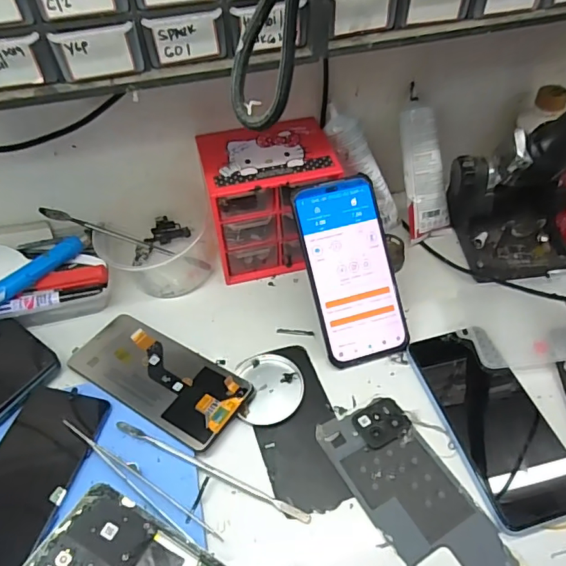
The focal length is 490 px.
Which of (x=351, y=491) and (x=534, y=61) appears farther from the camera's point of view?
(x=534, y=61)

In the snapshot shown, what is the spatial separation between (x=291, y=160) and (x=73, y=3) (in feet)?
0.722

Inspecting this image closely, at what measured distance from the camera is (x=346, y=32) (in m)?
0.343

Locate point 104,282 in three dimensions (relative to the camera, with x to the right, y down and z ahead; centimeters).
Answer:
(-17.6, 0.0, 48.6)

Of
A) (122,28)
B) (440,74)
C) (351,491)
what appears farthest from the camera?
(440,74)

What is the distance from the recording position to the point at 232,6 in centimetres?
31.2

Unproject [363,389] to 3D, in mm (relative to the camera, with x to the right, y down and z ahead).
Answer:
(70, 92, 429)

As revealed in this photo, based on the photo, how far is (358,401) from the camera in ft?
1.382

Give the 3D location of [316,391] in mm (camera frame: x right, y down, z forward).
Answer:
(29, 94, 428)

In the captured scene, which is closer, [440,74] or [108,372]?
[108,372]

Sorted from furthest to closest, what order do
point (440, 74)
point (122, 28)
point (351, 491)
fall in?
point (440, 74) > point (351, 491) > point (122, 28)

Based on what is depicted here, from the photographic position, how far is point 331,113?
502 mm

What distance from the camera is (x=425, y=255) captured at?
1.746ft

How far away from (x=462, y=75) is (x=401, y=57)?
7.9 centimetres

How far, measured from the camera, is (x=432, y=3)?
343 mm

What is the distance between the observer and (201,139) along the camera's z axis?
1.621ft

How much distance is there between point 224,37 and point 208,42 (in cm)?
1.1

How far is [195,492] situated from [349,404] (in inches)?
5.60

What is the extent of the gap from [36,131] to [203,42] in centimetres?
21.1

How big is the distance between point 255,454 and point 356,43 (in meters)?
0.315

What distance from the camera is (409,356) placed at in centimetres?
44.7

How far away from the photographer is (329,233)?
442mm

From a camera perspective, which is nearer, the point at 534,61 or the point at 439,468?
the point at 439,468
